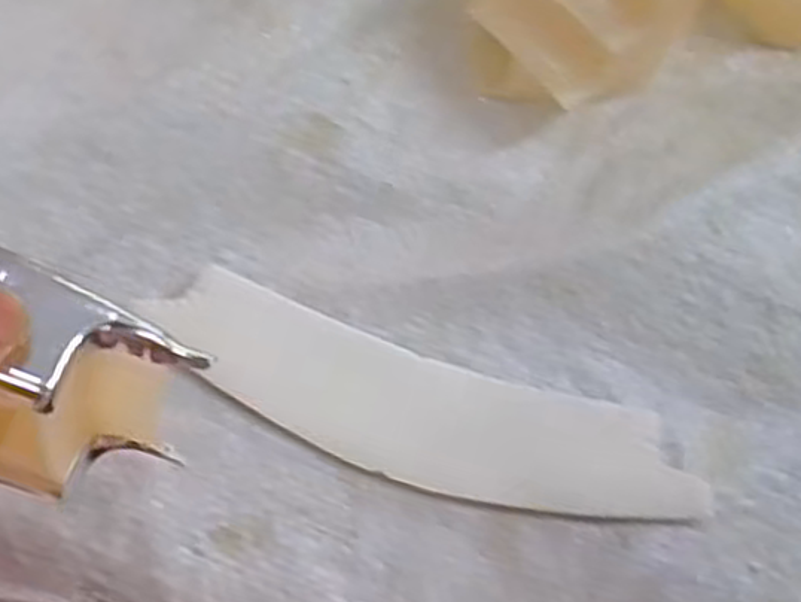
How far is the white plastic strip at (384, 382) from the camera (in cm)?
27.8
